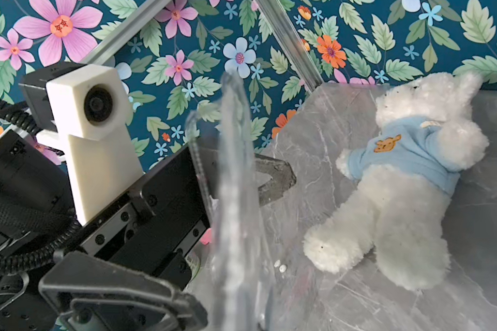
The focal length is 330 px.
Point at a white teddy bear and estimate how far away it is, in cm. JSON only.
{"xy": [429, 142], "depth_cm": 38.7}
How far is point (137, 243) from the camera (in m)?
0.200
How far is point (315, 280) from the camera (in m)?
0.479
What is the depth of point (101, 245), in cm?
18.7
